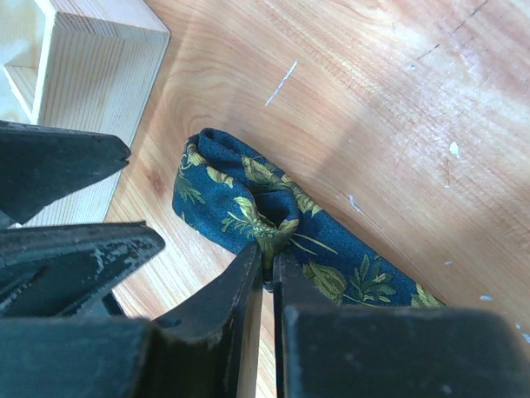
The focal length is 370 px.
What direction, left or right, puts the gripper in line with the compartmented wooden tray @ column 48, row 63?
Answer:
Left.
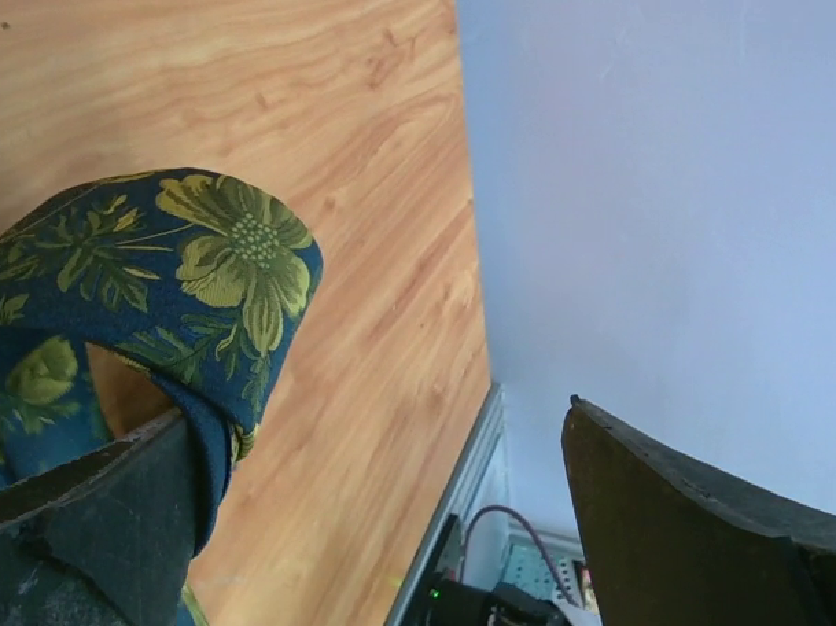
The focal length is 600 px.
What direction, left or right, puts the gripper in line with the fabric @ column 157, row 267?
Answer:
Left.
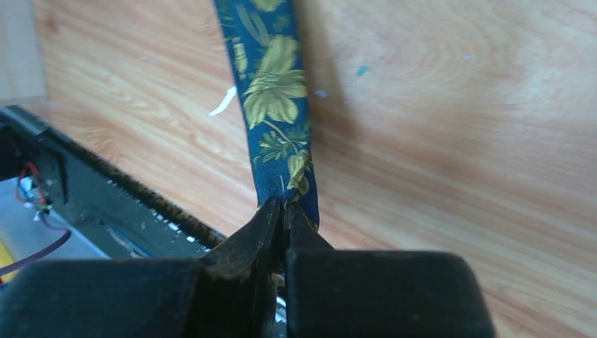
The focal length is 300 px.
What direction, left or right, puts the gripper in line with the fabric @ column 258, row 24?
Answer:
Left.
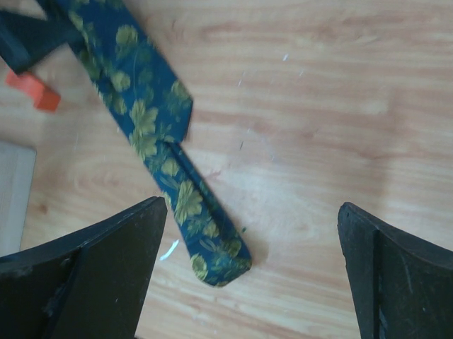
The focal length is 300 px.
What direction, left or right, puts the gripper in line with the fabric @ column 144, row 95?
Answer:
Left.
